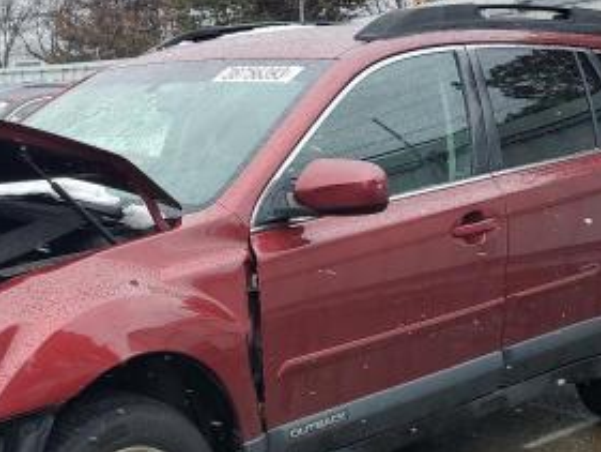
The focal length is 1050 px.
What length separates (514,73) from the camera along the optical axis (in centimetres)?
448

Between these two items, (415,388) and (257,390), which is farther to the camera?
(415,388)

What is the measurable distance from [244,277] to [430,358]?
99cm

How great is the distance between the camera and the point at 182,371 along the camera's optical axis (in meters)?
3.10

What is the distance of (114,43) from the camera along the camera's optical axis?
52.3m

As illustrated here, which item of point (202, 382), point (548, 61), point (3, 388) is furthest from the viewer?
point (548, 61)

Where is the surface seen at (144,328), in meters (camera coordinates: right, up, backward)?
(-0.43, -0.28, -2.84)

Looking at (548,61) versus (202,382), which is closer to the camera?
(202,382)

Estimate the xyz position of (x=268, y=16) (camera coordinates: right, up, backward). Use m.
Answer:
(-1.22, 7.42, -38.50)

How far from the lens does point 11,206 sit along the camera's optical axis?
319 centimetres

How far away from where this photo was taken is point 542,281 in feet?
14.3

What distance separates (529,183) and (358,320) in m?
1.12

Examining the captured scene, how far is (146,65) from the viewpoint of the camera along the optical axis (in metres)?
4.39

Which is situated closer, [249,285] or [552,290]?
[249,285]

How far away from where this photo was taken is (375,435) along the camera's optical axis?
12.1 ft

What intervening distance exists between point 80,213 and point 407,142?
1382 mm

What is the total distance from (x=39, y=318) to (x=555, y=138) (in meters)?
2.64

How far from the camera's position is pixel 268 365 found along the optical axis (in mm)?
3270

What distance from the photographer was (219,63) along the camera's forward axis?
13.2 ft

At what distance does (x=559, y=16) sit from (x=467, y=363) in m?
1.79

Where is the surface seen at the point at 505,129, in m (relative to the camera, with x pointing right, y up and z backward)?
(0.79, 0.37, -4.33)

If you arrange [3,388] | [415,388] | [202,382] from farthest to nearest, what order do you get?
[415,388]
[202,382]
[3,388]

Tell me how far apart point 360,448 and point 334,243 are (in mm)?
744
